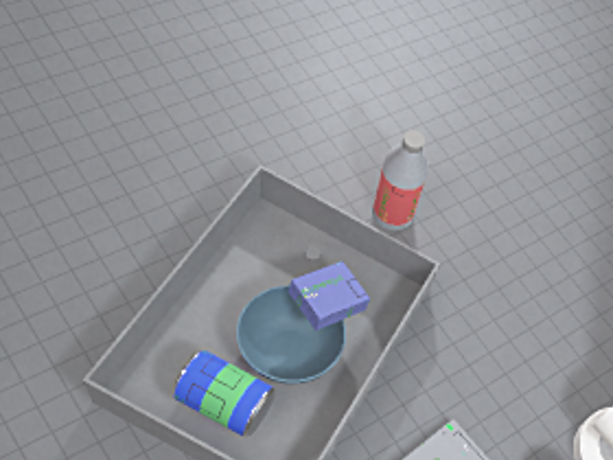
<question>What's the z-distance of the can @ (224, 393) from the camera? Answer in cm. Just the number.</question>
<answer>103.3</answer>
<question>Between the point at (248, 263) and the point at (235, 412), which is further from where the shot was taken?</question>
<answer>point at (248, 263)</answer>
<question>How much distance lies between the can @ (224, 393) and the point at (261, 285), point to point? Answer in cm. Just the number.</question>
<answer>21.5</answer>
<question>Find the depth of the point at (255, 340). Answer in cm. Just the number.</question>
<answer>114.1</answer>
